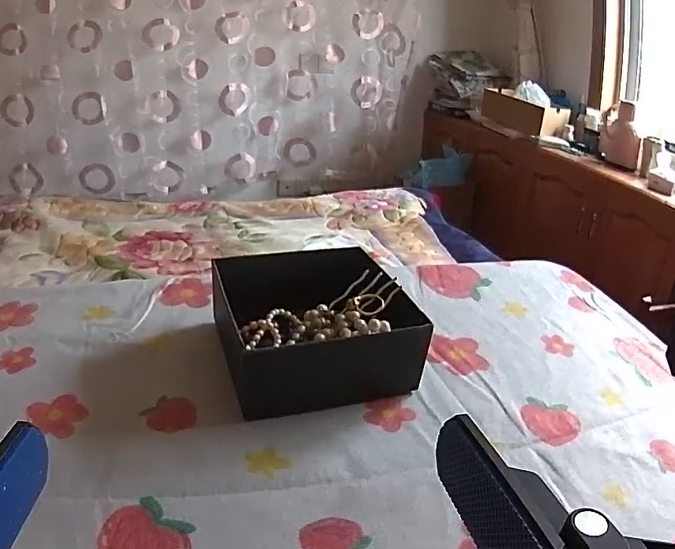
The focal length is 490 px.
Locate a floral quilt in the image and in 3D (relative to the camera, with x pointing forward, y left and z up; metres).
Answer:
(180, 231), at (1.265, 0.423, 0.117)

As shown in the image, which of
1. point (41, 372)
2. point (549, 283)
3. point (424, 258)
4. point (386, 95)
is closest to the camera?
point (41, 372)

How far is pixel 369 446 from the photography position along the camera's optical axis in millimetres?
288

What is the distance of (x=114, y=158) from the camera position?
1.930 meters

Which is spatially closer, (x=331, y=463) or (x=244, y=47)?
(x=331, y=463)

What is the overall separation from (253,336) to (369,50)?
2.089 m

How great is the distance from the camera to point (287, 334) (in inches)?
14.00

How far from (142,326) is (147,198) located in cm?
185.3

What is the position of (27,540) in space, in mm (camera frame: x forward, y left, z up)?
(185, 153, -140)

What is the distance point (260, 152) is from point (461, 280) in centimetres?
181.7

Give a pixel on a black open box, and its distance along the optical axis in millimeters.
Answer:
[327,374], 300 millimeters

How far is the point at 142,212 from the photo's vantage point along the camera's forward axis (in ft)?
4.428

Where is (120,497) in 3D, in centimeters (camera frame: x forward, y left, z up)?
(22.6, 11.4, -12.3)

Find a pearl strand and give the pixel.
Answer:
(315, 324)

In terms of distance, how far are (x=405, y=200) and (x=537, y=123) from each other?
70.8 cm

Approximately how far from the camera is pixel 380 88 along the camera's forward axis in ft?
7.228

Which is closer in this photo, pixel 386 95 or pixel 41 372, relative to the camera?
pixel 41 372

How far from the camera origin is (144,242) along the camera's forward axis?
1.176m

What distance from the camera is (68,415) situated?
0.274m

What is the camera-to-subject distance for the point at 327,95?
2146 millimetres

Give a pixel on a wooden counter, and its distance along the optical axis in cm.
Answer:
(639, 216), 130.1 cm
